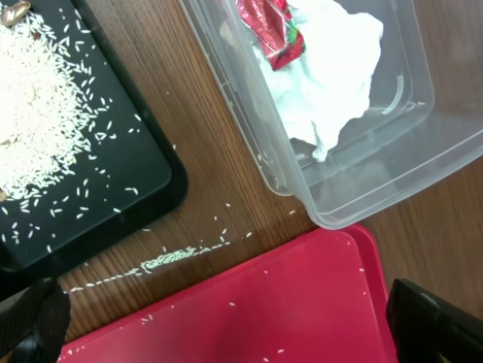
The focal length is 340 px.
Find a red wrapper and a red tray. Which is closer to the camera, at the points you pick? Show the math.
Red wrapper: at (263, 6), depth ≈ 24.1 cm
Red tray: at (290, 307), depth ≈ 35.3 cm
Comparison: 24.1 < 35.3
Answer: red wrapper
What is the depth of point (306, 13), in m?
0.26
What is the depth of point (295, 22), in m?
0.26
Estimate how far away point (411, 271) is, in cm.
38.5
